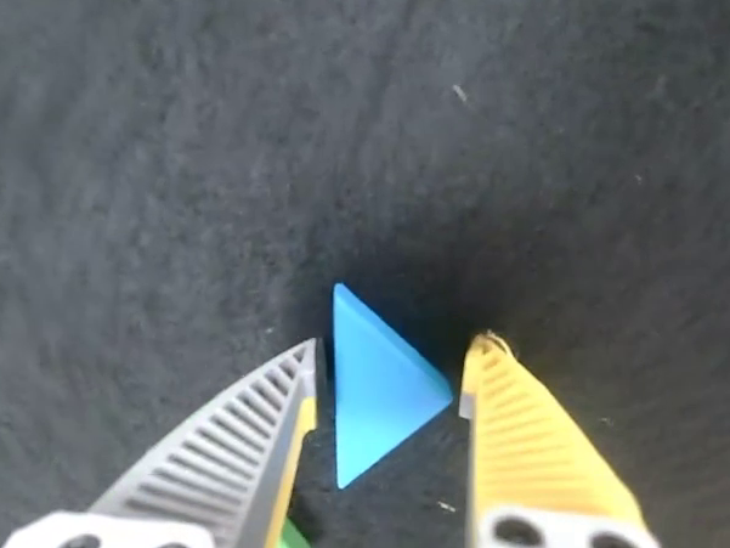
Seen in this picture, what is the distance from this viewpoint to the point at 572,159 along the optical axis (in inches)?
3.88

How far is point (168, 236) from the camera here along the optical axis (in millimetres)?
100

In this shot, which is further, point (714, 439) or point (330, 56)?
point (714, 439)

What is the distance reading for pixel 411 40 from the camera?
0.089 metres

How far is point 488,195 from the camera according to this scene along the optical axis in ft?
0.329

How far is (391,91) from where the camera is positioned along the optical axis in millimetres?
92

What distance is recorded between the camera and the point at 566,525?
73mm

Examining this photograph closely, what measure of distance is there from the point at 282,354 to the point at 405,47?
6.0 cm

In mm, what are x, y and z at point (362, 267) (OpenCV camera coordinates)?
(0, -1, 105)

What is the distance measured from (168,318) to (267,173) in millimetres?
36

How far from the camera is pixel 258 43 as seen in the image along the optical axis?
8.8 cm

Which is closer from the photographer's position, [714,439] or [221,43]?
[221,43]

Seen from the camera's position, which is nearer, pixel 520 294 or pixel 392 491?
pixel 520 294

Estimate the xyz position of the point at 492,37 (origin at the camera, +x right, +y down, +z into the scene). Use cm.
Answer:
(2.0, -3.8, 8.9)

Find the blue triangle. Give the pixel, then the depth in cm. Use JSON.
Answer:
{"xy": [380, 384], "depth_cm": 11.0}

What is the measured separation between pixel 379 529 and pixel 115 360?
75 mm

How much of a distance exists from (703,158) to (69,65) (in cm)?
10.9

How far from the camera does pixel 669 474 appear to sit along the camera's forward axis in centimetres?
13.3
